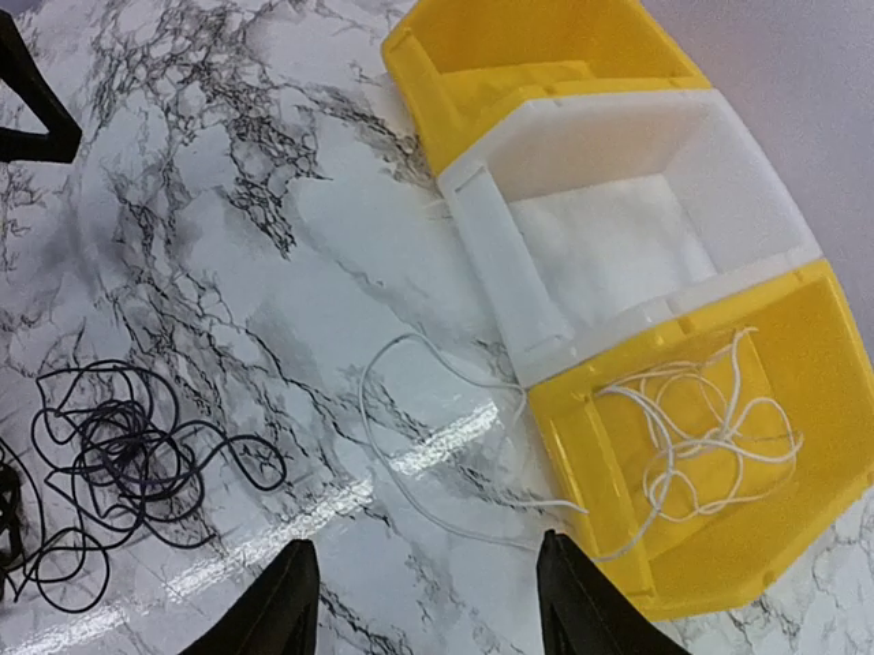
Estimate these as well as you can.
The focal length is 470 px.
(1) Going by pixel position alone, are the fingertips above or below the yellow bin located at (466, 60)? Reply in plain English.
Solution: The fingertips appear below the yellow bin located at (466, 60) in the picture.
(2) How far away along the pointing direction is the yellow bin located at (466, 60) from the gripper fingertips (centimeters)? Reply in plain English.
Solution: 29.2 centimeters in the pointing direction.
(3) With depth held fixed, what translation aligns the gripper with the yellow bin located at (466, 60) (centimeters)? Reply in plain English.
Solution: About 3.0 centimeters right and 12.5 centimeters up.
